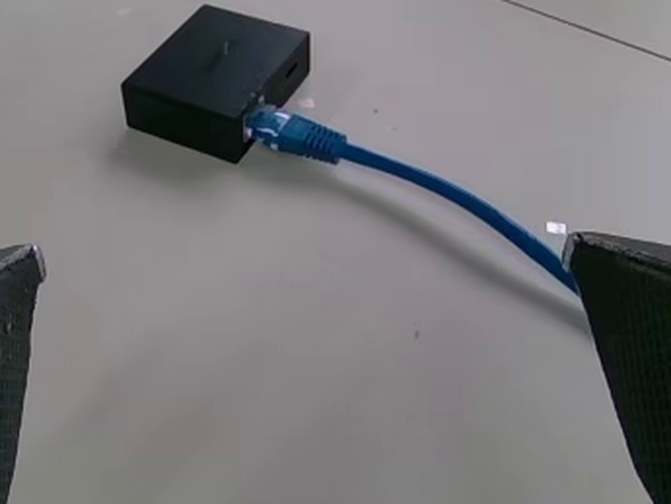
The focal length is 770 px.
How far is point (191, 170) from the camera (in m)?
0.26
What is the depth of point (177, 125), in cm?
25.4
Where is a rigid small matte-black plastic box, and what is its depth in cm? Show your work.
Pixel: (226, 65)
Endpoints: (151, 56), (284, 102)
Span in pixels = √((284 − 151)² + (102 − 56)²) = 141 px
Real span ≈ 4.8 cm
Depth = focal length × real span / span in pixels = 770 × 4.8 / 141 = 26.2 cm
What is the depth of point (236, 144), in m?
0.25
